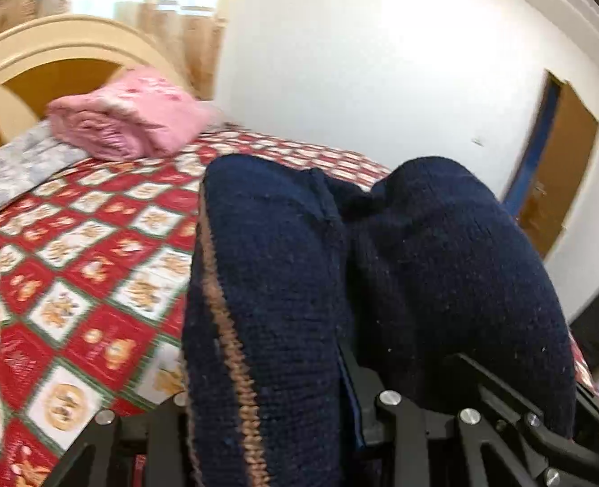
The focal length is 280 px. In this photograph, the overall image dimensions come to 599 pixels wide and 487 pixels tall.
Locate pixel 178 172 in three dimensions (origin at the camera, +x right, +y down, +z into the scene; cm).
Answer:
(-31.2, -19.2, 65.4)

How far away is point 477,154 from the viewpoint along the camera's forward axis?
1.873 m

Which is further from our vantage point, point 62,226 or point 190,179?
point 190,179

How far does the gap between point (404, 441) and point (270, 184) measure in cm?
13.0

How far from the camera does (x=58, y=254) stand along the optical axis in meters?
0.312

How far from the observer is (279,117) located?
6.521ft

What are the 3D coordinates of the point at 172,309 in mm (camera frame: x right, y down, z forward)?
(-157, 79, 306)

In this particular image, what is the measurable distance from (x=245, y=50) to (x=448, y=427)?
2313mm

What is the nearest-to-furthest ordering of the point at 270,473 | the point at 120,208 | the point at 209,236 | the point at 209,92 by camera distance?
the point at 270,473 < the point at 209,236 < the point at 120,208 < the point at 209,92

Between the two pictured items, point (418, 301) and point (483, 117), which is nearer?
point (418, 301)

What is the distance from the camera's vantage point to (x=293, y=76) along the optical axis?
1.818 meters

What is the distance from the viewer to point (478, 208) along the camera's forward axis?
0.129 metres

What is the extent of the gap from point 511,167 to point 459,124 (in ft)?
2.100

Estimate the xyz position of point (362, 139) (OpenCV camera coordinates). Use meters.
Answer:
(0.488, -0.816, 1.987)

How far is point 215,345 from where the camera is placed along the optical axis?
72 millimetres

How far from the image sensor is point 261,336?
0.249 feet

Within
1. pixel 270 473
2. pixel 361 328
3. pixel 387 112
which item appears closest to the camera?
pixel 270 473

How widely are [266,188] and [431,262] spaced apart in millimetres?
91

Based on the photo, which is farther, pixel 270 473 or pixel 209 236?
pixel 209 236

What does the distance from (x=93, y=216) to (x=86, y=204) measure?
66mm

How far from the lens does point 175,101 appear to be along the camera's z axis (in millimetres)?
843

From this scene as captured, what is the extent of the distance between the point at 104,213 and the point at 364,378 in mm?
554

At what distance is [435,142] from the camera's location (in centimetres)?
190.9
